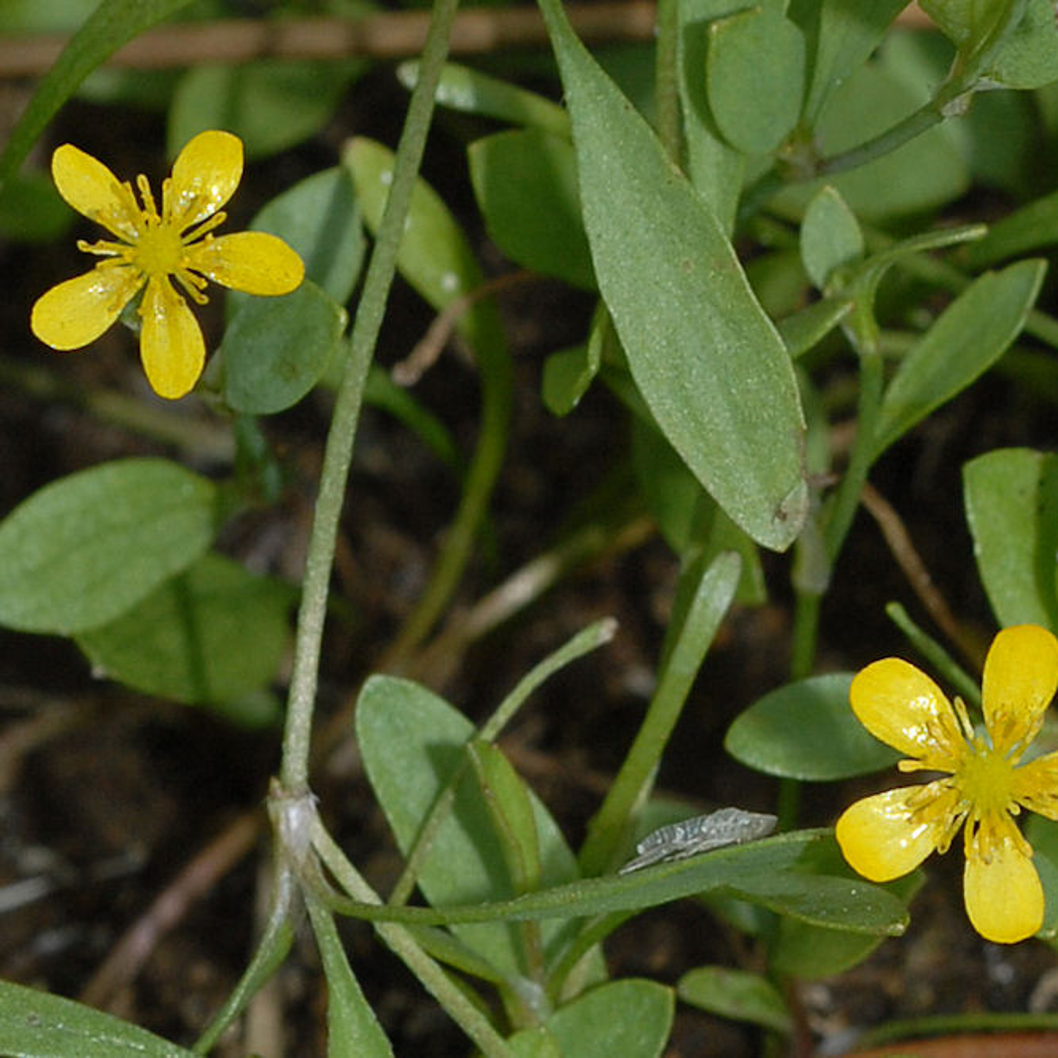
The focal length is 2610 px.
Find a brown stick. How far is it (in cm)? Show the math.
Location: (172, 907)
Opposite edges: (86, 1003), (259, 812)
Apparent span = √((259 − 86)² + (1003 − 812)²) = 258 px
Real span ≈ 1.3 cm
Distance = focal length × real span ÷ apparent span = 2610 × 1.3 ÷ 258 = 13.2 cm
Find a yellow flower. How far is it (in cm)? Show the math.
Location: (977, 780)
Opposite edges: (984, 936), (993, 640)
Apparent span = √((993 − 984)² + (936 − 640)²) = 296 px
Real span ≈ 1.1 cm
Distance = focal length × real span ÷ apparent span = 2610 × 1.1 ÷ 296 = 9.7 cm
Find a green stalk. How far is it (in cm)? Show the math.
Location: (663, 710)
Opposite edges: (590, 872), (733, 552)
Apparent span = √((733 − 590)² + (872 − 552)²) = 350 px
Real span ≈ 1.4 cm
Distance = focal length × real span ÷ apparent span = 2610 × 1.4 ÷ 350 = 10.4 cm
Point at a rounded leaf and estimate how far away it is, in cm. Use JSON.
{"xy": [807, 733], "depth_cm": 10.7}
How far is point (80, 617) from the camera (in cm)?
11.8
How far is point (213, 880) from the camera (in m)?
0.13
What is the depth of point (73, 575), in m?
0.12
